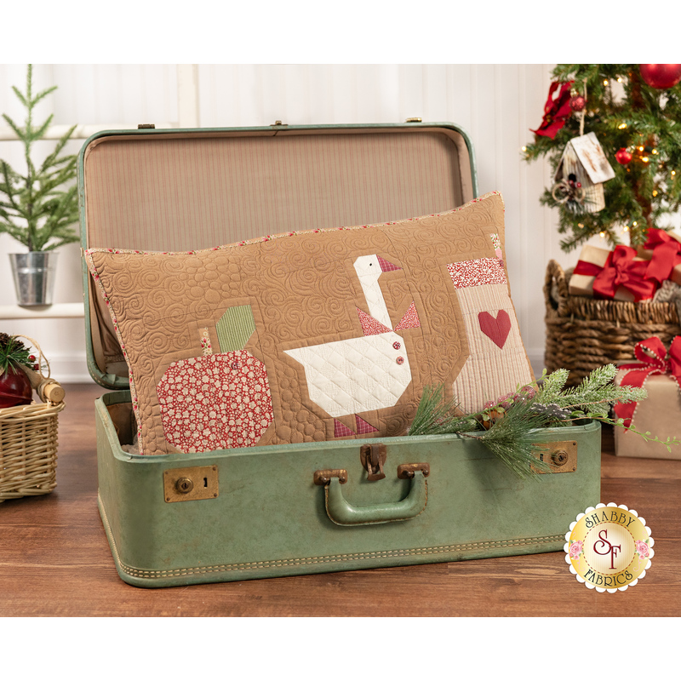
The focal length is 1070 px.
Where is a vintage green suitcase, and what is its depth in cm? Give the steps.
Position in the image: (313, 475)
Edges: (181, 130), (390, 564)
Size in pixels = √((390 − 181)² + (564 − 130)²) = 482 px
Real size ≈ 67.3 cm
Depth = focal length × real size / size in pixels = 1070 × 67.3 / 482 = 149.4 cm
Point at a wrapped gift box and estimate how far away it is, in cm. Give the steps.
Position in the image: (594, 267)
Edges: (575, 269), (654, 288)
Size in pixels = √((654 − 575)² + (288 − 269)²) = 81 px
Real size ≈ 17.0 cm
Depth = focal length × real size / size in pixels = 1070 × 17.0 / 81 = 224.6 cm
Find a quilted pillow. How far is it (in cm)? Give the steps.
Position in the image: (313, 329)
Edges: (126, 356), (511, 305)
Size in pixels = √((511 − 126)² + (356 − 305)²) = 388 px
Real size ≈ 55.0 cm
Depth = focal length × real size / size in pixels = 1070 × 55.0 / 388 = 151.7 cm
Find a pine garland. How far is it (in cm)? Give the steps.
Position in the image: (528, 415)
Edges: (408, 433), (645, 397)
Size in pixels = √((645 − 408)² + (433 − 397)²) = 240 px
Real size ≈ 33.8 cm
Depth = focal length × real size / size in pixels = 1070 × 33.8 / 240 = 150.7 cm
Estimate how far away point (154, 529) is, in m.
1.414
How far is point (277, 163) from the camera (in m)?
1.868
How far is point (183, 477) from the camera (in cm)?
140.8
